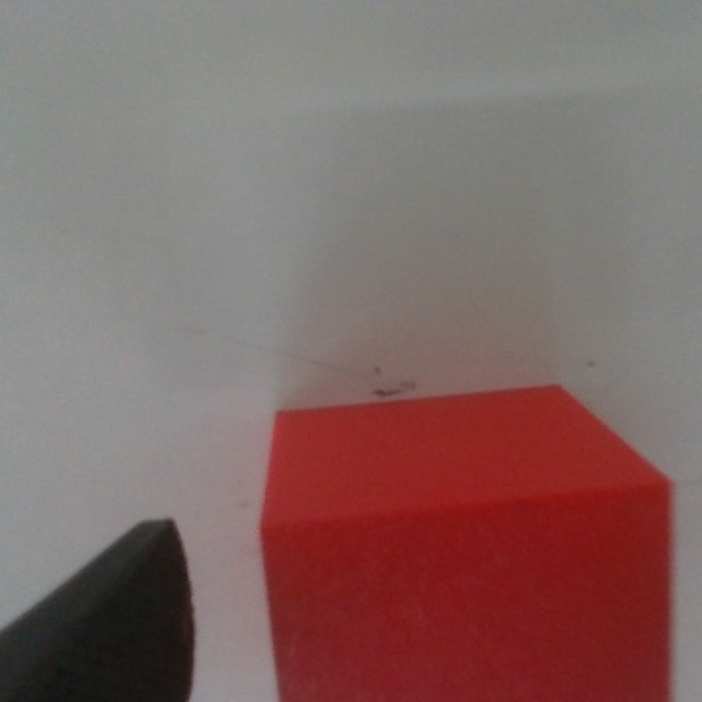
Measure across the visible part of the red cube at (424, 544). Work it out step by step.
Physical size ≈ 5.2 cm
Edge pixels: (264, 544), (669, 544)
Apparent size = 669 − 264 = 405 px
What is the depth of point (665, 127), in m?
0.14
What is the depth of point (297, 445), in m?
0.13
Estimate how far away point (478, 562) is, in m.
0.10
